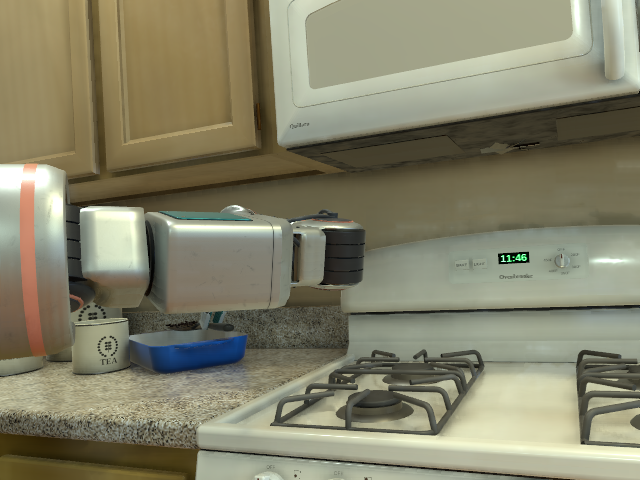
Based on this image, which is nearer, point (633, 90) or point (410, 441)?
point (410, 441)

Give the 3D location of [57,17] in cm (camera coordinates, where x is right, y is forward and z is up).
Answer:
(-60.9, 133.1, 51.7)

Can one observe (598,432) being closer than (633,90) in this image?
Yes

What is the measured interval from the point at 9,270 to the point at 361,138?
0.622 meters

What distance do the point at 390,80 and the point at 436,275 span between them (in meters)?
0.427

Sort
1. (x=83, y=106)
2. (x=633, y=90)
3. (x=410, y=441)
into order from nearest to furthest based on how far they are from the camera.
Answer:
(x=410, y=441)
(x=633, y=90)
(x=83, y=106)

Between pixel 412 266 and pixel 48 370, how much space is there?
0.865 m

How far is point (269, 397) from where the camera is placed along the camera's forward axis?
90.1 cm

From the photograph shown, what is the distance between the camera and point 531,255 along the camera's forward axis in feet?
3.646

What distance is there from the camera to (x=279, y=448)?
70.1 centimetres

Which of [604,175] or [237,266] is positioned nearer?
[237,266]

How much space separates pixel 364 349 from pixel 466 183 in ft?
1.417

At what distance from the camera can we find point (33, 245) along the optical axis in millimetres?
526

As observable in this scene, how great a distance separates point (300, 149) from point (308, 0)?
0.855 ft

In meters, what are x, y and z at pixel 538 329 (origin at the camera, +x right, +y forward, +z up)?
(0.431, 1.130, -0.177)

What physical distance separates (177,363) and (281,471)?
531 mm

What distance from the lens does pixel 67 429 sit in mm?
876

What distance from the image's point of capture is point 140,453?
87.6cm

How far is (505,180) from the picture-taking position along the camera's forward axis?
1243mm

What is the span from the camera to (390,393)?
0.827 m

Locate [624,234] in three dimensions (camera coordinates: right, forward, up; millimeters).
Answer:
(562, 1057, 10)

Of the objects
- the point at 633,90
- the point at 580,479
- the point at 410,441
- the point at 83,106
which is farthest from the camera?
the point at 83,106

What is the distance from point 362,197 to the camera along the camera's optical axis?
1373 millimetres
